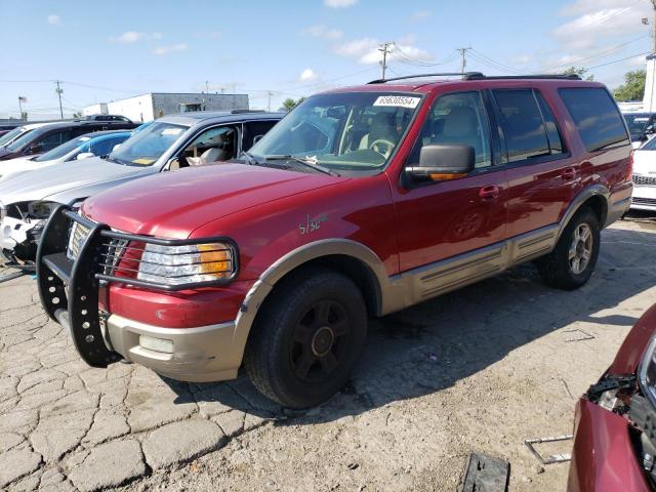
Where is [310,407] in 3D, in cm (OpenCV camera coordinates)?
(-11, 98, 325)

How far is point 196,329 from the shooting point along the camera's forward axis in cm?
267

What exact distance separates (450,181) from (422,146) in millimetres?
324

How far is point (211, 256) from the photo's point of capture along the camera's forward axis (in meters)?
2.70

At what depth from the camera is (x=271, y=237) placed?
2844mm

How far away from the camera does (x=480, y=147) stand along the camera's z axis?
4.06 meters

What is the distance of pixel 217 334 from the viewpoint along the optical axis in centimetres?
272

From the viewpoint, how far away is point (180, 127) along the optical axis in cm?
653

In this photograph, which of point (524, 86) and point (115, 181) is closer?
point (524, 86)

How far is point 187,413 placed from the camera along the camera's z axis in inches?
127

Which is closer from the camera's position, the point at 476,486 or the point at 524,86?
the point at 476,486

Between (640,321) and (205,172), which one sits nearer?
(640,321)

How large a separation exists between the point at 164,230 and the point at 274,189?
2.31 ft

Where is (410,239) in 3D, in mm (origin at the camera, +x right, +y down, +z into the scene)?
(541, -44, 3520)

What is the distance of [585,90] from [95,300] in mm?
4816

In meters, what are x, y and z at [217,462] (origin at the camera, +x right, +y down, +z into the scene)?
(-0.58, 1.13, 2.81)

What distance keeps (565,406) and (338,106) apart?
8.73 ft

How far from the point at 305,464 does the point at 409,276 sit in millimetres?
1383

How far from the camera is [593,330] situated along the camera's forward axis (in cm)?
437

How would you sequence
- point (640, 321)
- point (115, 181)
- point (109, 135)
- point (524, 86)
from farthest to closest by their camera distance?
point (109, 135) → point (115, 181) → point (524, 86) → point (640, 321)

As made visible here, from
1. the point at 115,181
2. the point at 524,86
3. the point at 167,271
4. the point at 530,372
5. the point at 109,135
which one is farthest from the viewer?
the point at 109,135

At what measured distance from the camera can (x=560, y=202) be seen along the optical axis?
470 cm

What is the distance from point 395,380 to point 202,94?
4783 centimetres
